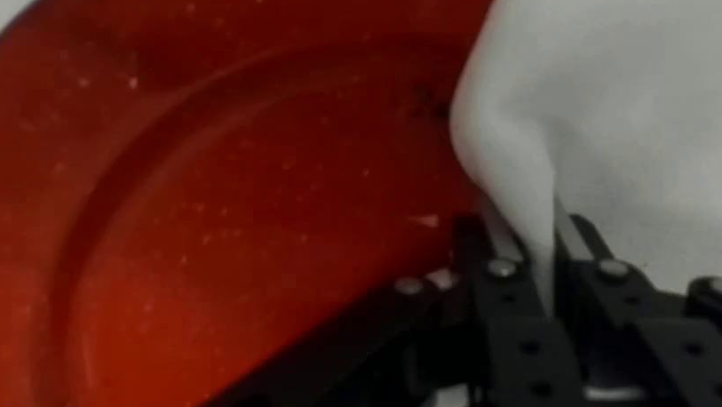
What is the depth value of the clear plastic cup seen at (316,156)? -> This image doesn't seem to have a clear plastic cup in it.
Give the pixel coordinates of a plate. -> (209,202)
